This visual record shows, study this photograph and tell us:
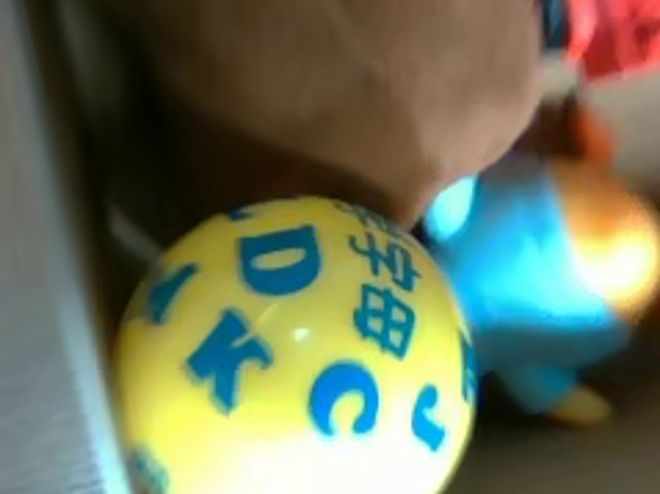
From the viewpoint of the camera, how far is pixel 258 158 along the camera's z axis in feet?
0.605

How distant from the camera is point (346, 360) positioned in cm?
15.0

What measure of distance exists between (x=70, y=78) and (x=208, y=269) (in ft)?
0.321

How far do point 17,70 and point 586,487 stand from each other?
0.466ft

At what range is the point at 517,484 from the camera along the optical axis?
205mm

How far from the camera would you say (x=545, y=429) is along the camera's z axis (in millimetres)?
237

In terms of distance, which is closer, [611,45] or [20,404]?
[611,45]

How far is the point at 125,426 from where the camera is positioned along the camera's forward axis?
0.506ft

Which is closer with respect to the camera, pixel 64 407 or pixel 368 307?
pixel 368 307

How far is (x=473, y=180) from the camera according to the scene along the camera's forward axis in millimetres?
221

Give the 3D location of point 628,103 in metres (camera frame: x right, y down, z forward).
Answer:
(0.080, -0.039, 0.260)

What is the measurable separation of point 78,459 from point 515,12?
16.0 cm

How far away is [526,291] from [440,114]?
0.054 m

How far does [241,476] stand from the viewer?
0.482ft

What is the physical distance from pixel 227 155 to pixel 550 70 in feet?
0.345

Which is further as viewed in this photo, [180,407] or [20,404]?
[20,404]

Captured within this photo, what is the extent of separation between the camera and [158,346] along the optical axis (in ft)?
0.502

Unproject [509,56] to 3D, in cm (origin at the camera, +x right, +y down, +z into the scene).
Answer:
(3.5, -3.8, 18.9)

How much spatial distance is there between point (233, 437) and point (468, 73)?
87mm

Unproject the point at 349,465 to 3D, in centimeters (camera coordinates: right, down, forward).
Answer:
(0.3, 3.6, 14.9)

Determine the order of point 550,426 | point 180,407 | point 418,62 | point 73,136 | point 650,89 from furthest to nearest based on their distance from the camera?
point 650,89, point 550,426, point 73,136, point 418,62, point 180,407

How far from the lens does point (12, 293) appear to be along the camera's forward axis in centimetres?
23.5

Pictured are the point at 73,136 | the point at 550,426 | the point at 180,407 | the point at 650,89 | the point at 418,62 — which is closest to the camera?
the point at 180,407
